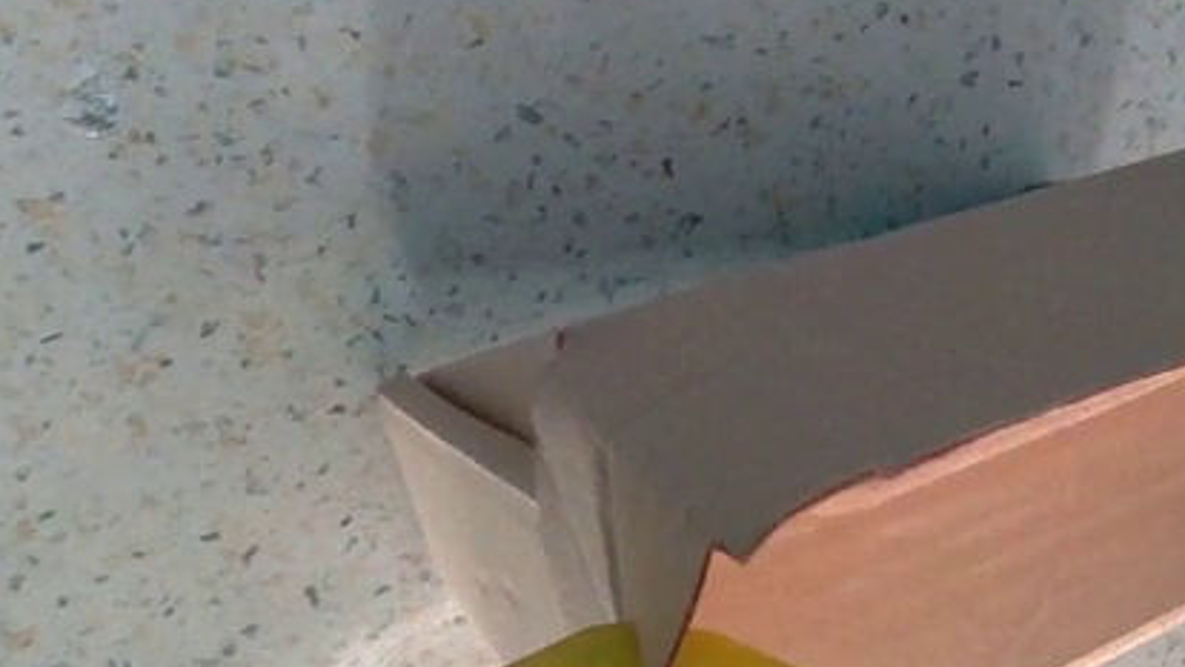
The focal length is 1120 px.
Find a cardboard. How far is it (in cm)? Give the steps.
Pixel: (1057, 473)
Edges: (958, 215), (1084, 665)
Size in pixels = sqrt((1084 - 958)^2 + (665 - 215)^2) = 467 px
Physical size: about 5.8 cm
Depth = focal length * physical size / size in pixels = 1120 * 5.8 / 467 = 13.9 cm
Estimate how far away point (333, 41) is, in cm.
19.0
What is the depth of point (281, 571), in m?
0.20
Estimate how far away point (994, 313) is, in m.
0.12
